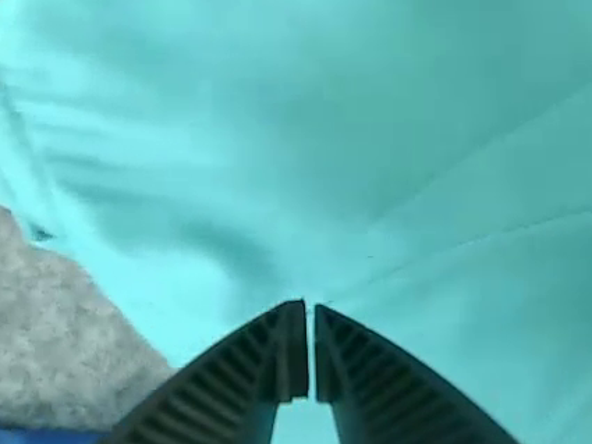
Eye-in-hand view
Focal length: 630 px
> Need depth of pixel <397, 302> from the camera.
about 16.5 cm
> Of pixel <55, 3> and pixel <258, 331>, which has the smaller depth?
pixel <258, 331>
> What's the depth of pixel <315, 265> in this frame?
about 17.2 cm
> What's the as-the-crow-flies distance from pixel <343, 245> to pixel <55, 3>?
about 10.3 cm
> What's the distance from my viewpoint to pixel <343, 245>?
about 17.0 cm
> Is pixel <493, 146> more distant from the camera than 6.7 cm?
yes
